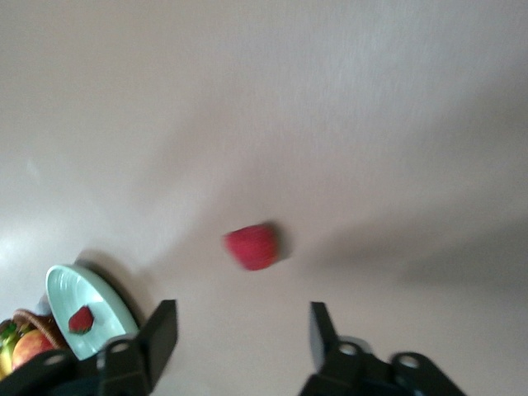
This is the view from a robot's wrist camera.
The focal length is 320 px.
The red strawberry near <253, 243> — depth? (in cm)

22.4cm

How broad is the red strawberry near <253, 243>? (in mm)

34mm

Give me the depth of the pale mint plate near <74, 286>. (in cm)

44.2cm

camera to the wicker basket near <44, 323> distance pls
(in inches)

19.7in

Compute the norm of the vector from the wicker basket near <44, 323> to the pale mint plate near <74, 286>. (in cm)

12.7cm

